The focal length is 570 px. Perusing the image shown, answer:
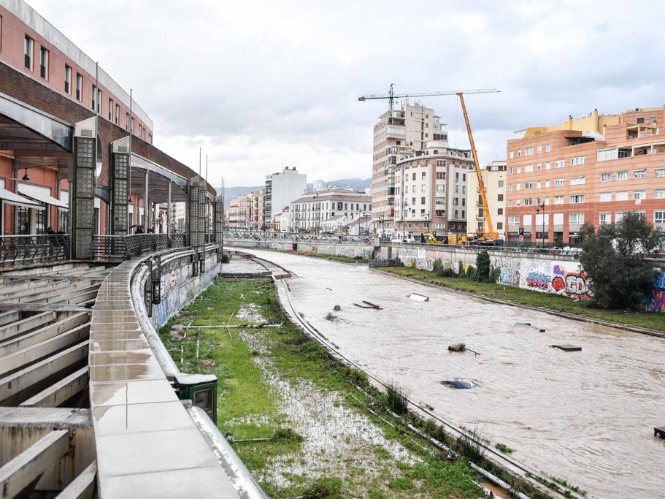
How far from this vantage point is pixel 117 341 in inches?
265

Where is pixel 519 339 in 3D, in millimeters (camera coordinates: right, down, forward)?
(8895, 4275, 27237)

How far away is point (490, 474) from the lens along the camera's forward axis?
33.8ft

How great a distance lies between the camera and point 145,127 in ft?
202

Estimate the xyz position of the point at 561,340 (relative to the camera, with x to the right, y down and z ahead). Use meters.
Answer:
(10.98, 4.34, 27.40)

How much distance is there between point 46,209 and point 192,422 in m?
32.1

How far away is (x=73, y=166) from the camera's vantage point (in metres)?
19.4

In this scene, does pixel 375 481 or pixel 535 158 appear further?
pixel 535 158

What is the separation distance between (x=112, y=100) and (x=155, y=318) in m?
31.9

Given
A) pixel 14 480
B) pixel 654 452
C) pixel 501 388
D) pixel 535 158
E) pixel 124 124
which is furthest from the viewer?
pixel 535 158

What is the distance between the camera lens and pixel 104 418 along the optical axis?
13.4 feet

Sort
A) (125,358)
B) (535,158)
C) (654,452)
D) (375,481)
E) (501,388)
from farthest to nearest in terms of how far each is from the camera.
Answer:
(535,158)
(501,388)
(654,452)
(375,481)
(125,358)

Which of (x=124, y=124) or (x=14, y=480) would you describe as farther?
(x=124, y=124)

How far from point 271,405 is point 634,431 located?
29.7 feet

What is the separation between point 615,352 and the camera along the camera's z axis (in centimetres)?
2459

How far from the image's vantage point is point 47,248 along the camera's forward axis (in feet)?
58.6

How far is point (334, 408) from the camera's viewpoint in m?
14.1

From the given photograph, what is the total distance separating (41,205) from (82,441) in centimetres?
2457

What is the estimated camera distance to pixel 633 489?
10.8 meters

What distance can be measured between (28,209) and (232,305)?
12190 mm

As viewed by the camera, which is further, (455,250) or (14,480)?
(455,250)

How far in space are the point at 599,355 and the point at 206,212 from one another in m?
30.5

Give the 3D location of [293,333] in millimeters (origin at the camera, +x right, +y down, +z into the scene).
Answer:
(-1670, 3626, 24740)
